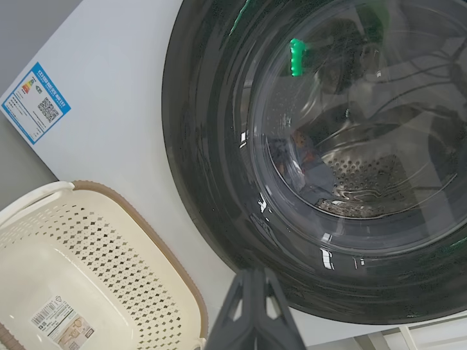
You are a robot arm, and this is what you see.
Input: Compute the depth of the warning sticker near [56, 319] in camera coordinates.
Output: 42.5 cm
